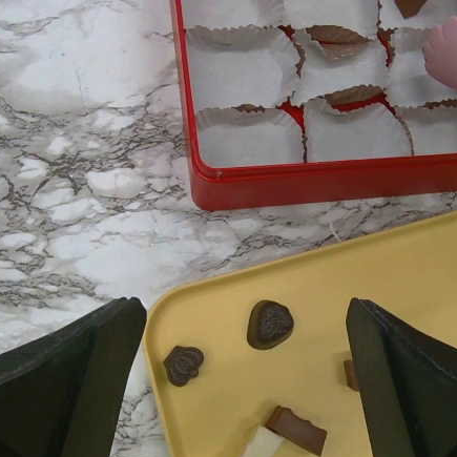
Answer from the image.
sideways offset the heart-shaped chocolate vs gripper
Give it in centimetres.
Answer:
right by 1.3
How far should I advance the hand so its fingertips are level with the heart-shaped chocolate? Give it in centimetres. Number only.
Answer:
5.6
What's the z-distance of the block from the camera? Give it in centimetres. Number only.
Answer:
25.1
